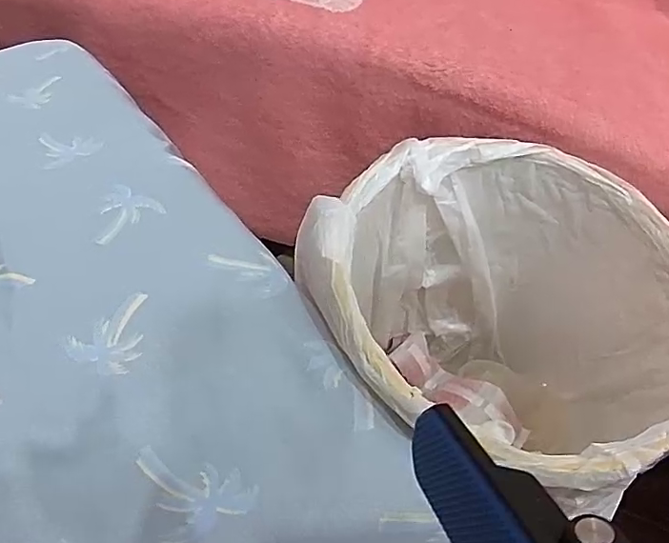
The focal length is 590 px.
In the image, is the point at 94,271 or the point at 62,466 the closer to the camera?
the point at 62,466

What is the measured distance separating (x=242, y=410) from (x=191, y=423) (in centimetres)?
2.3

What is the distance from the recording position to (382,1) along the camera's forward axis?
19.26 inches

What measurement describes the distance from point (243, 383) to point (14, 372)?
10.9 cm

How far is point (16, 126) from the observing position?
1.248 feet

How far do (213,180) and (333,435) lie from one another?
0.373 meters

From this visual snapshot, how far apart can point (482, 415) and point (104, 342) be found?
0.954ft

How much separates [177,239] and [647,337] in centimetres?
31.8

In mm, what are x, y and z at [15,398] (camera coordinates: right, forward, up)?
(-142, 234, -60)

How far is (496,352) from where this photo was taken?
0.502 m

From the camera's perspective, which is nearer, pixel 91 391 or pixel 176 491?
pixel 176 491

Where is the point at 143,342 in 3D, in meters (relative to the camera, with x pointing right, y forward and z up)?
(-0.090, 0.268, -0.035)

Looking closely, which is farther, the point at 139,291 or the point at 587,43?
the point at 587,43

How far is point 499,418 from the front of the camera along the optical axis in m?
0.432

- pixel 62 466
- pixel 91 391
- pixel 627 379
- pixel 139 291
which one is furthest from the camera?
pixel 627 379

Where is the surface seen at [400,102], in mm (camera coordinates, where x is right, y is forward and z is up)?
(56, 446, 130)

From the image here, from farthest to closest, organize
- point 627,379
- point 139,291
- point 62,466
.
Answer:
point 627,379, point 139,291, point 62,466

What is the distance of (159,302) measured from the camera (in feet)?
0.938

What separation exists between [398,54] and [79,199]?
0.858 ft

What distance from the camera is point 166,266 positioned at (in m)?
0.304

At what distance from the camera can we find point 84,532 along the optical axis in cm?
20.1

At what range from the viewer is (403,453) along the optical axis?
246 mm

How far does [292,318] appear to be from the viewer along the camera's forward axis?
288 millimetres
